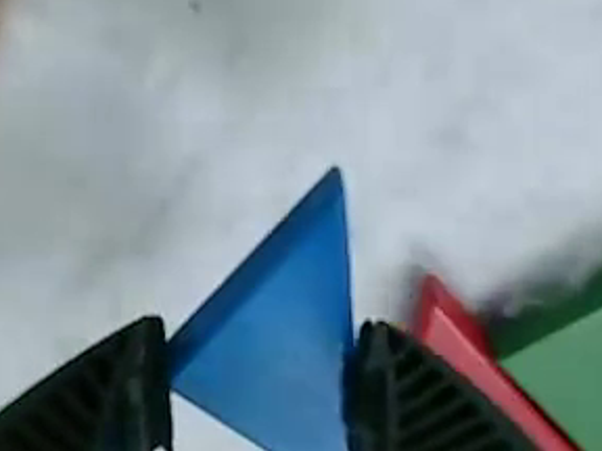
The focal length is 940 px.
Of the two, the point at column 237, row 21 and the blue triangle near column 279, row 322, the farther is the point at column 237, row 21.
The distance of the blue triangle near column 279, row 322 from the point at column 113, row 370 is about 2.2 cm.
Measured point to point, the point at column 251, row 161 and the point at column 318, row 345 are 4.9 cm apart.
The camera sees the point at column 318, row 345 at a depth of 12.1 cm.
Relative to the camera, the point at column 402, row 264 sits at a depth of 17.2 cm.
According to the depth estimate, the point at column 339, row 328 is 12.1 cm from the camera.
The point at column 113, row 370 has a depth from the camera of 11.5 cm.
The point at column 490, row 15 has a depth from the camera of 14.5 cm.
